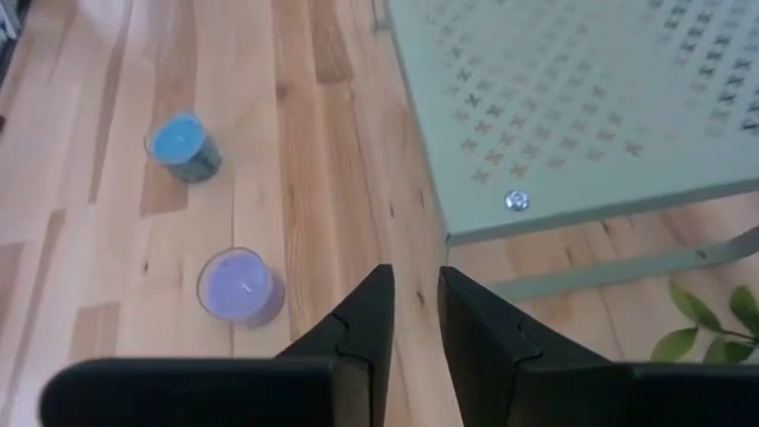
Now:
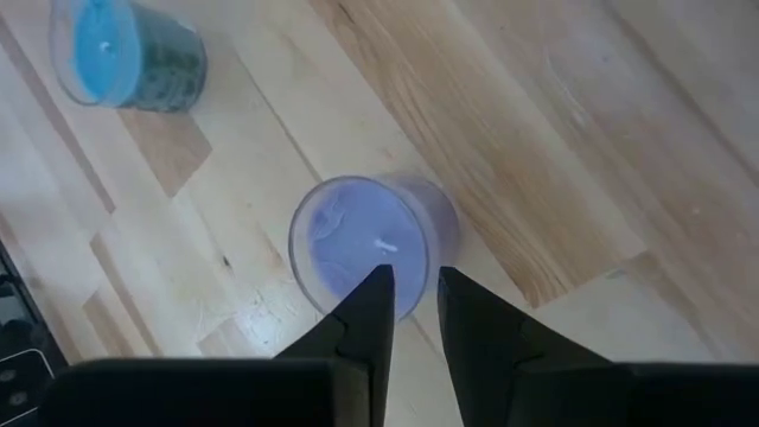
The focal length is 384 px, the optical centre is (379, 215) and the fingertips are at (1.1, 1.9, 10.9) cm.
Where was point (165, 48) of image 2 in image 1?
[205, 156]
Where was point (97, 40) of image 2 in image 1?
[178, 134]
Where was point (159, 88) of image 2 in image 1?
[188, 168]
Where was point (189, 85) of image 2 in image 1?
[200, 175]
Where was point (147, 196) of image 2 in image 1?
[126, 208]
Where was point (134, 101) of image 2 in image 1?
[172, 166]
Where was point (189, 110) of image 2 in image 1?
[188, 184]
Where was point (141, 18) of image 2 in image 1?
[205, 140]
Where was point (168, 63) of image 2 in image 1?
[202, 162]
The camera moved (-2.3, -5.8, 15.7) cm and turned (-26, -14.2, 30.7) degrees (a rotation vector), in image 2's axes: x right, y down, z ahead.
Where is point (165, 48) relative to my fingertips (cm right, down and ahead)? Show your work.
Same point in image 1: (205, 156)
Lens distortion: small
With the camera's turn undone = (205, 156) rotated by (26, 14.2, -30.7) degrees = (240, 58)
Parallax in x = 240 − 165 = 75 px
Pixels from centre = 240 − 379 = -139 px
Depth = (focal length × move right − pixels from centre × move ahead) ÷ parallax = (384 × (-2.3) − (-139) × 15.7) ÷ 75 = (-883.2 − (-2182.3)) ÷ 75 = 1299.1 ÷ 75 = 17.3 cm
Right of the camera ≈ -9.8 cm
Down from the camera ≈ -7.6 cm
From the fingertips = (right, down, depth) − fingertips = (-9.8, -7.6, 17.3) − (1.1, 1.9, 10.9) = (-10.9, -9.5, 6.4) cm
Between the fingers? no
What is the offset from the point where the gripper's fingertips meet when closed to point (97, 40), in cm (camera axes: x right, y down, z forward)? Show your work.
Same point in image 1: (178, 134)
Lens distortion: small
With the camera's turn undone = (178, 134) rotated by (26, 14.2, -30.7) degrees = (206, 54)
Parallax in x = 206 − 97 = 109 px
Pixels from centre = 206 − 379 = -173 px
Depth = (focal length × move right − pixels from centre × move ahead) ÷ parallax = (384 × (-2.3) − (-173) × 15.7) ÷ 109 = (-883.2 − (-2716.1)) ÷ 109 = 1832.9 ÷ 109 = 16.8 cm
Right of the camera ≈ -12.5 cm
Down from the camera ≈ -7.8 cm
From the fingertips = (right, down, depth) − fingertips = (-12.5, -7.8, 16.8) − (1.1, 1.9, 10.9) = (-13.6, -9.7, 5.9) cm
Between the fingers? no
